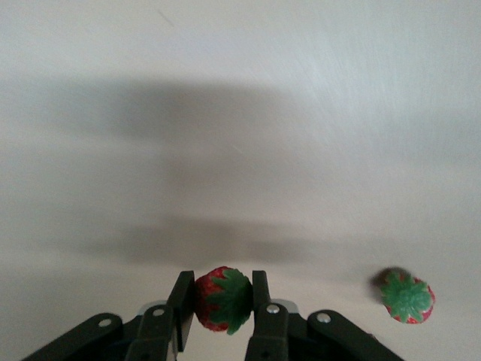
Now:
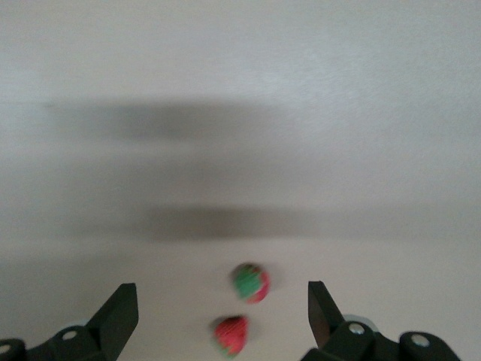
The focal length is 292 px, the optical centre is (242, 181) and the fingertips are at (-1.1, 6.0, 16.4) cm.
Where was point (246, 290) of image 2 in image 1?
[404, 308]
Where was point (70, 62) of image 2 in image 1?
out of view
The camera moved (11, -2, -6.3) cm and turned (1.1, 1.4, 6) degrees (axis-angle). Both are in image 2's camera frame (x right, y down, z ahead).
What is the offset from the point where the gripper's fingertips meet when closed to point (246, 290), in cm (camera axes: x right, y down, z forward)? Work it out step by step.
In image 1: (404, 308)
Lens distortion: small
With the camera's turn undone = (404, 308) rotated by (-1.1, -1.4, -6) degrees = (409, 296)
Disparity in x = 409 - 246 = 163 px
Pixels from centre = 409 - 242 = 167 px
Depth = (focal length · move right - pixels from centre · move ahead) / disparity = (292 · 11 - 167 · (-6.3)) / 163 = (3212 - (-1052.1)) / 163 = 4264.1 / 163 = 26.2 cm
Right of the camera = (x - centre x) · depth / focal length = (246 - 242) · 26.2 / 292 = 0.4 cm
Down from the camera = (y - centre y) · depth / focal length = (290 - 181) · 26.2 / 292 = 9.8 cm
From the fingertips = (right, down, depth) - fingertips = (0.4, 9.8, 26.2) - (-1.1, 6.0, 16.4) = (1.5, 3.8, 9.8) cm
Between the fingers? no
